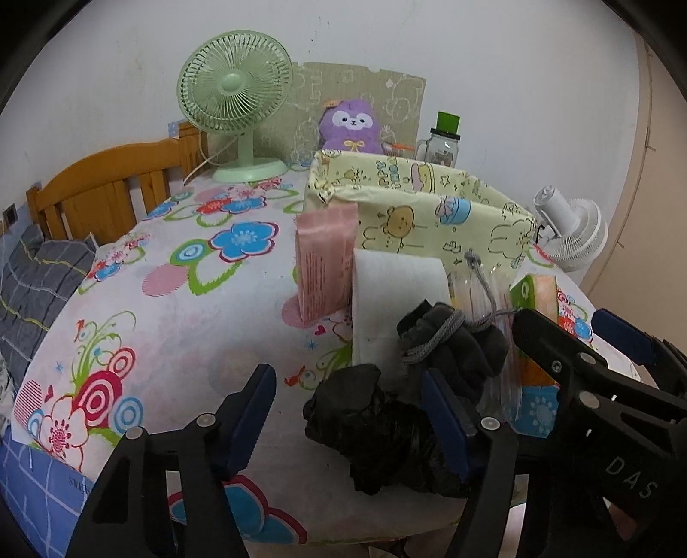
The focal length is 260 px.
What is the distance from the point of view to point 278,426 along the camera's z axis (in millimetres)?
137

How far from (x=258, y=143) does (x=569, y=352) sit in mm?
729

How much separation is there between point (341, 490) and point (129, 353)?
0.604 ft

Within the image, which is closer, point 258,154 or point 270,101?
point 270,101

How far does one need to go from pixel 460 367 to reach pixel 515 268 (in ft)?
0.484

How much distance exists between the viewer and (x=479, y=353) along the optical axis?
0.394 feet

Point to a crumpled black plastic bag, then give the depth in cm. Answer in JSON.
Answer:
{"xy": [378, 429], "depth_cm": 10.9}

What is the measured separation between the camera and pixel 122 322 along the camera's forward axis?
175 mm

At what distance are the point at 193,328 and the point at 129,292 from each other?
0.356 ft

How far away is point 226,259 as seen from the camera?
25.7 centimetres

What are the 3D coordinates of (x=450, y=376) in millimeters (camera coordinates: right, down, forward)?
(53, 39, 124)

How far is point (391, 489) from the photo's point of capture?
0.114m

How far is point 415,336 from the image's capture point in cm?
13.3

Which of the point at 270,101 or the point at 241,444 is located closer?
the point at 241,444

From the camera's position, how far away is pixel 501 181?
0.681 m

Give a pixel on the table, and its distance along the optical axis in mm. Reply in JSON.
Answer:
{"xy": [180, 344], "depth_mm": 171}

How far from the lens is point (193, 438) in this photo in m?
0.061

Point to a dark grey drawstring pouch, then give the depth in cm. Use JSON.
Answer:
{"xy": [455, 344], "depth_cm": 12.7}

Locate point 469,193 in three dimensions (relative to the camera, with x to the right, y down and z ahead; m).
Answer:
(0.149, -0.129, 0.278)

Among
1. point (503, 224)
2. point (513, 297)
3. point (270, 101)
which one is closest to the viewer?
point (513, 297)
